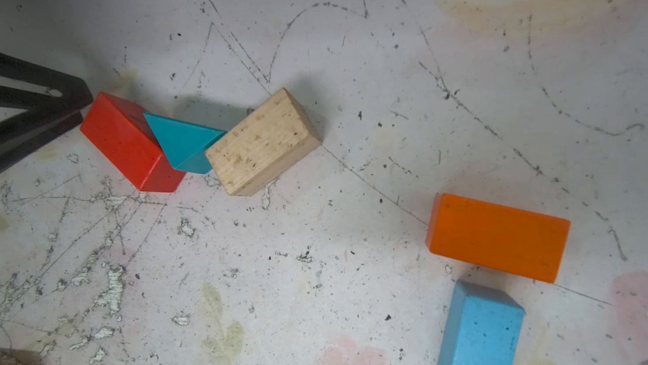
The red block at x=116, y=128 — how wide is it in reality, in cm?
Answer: My estimate is 3.2cm.
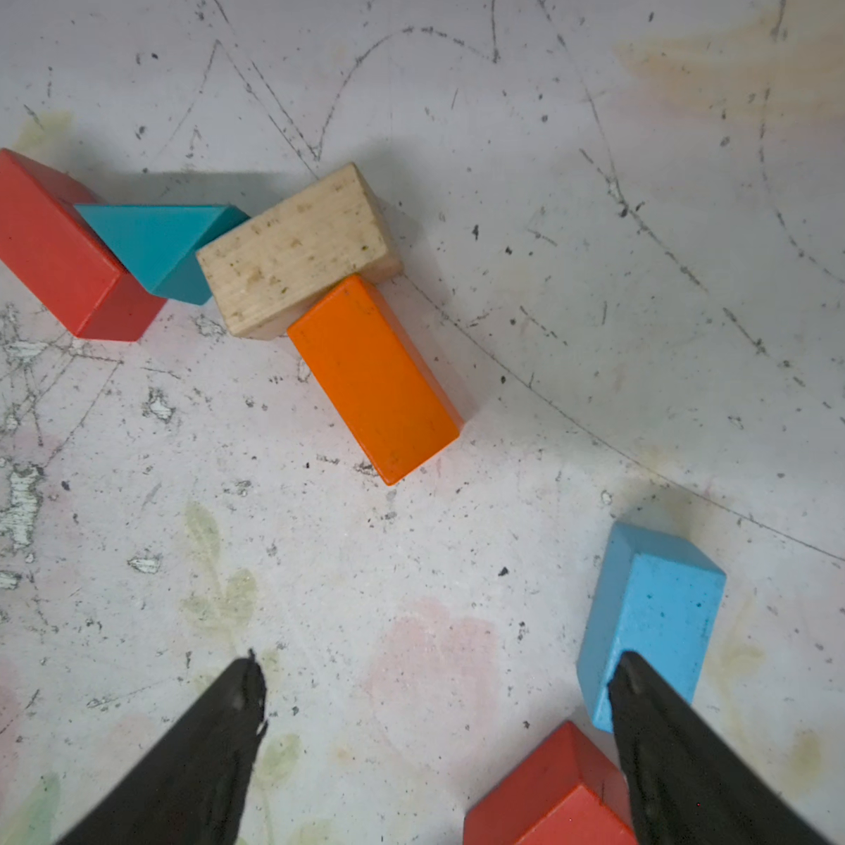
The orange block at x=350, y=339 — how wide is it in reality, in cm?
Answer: My estimate is 3.1cm.
